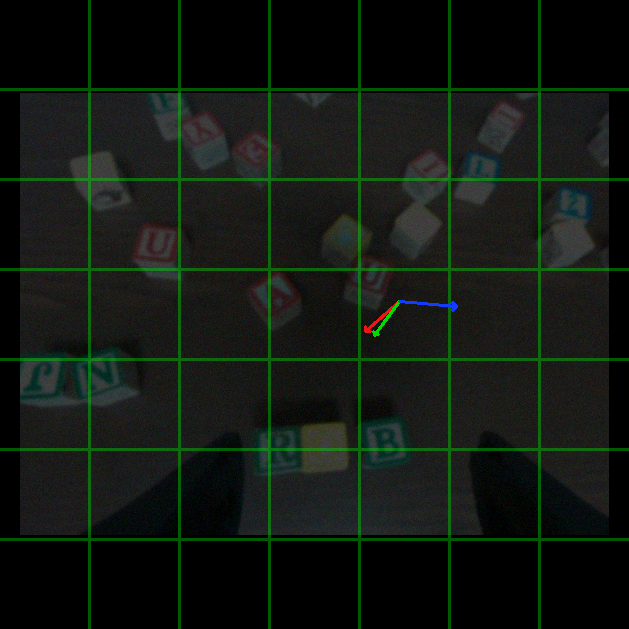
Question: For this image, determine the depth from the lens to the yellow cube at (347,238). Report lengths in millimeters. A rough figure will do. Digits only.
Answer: 314

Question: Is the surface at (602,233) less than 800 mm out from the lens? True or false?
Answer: True

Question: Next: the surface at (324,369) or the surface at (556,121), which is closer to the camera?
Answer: surface at (324,369)

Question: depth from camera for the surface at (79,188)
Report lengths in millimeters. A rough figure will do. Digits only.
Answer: 324

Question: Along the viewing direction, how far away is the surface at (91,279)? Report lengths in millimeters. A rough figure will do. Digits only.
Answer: 329

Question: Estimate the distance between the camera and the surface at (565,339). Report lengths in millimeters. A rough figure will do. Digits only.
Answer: 322

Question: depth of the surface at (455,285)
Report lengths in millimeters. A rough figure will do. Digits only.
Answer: 336

